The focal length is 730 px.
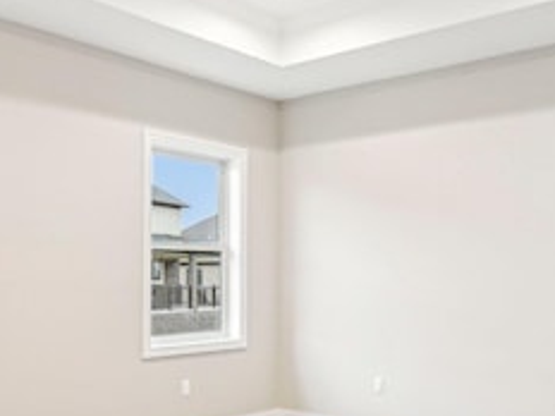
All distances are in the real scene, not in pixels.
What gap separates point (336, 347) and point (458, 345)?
1071 millimetres

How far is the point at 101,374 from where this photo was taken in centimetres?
473

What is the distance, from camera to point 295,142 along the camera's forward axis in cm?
603

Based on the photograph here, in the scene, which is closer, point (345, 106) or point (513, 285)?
point (513, 285)

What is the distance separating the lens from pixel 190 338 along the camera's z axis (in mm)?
5461

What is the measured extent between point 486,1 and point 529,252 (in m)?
1.58

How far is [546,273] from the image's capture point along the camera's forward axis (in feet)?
14.7

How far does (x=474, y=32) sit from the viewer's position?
4377mm

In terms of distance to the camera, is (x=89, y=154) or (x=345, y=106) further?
(x=345, y=106)

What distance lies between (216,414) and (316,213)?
174 cm

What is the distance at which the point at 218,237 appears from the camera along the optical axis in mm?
5825

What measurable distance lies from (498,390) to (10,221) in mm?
3219

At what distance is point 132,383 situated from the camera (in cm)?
488

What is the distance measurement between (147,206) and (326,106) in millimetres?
1694

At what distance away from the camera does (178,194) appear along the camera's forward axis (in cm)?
561

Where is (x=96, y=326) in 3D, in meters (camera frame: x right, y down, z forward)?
(-1.14, 0.77, 4.73)

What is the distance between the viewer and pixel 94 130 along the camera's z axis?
4.84 m

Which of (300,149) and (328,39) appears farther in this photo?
(300,149)

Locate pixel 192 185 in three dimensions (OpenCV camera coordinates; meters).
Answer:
(-0.64, -0.16, 5.72)

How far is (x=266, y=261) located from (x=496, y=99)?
7.37 ft

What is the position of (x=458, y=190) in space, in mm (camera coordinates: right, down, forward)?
(1266, -117, 4981)
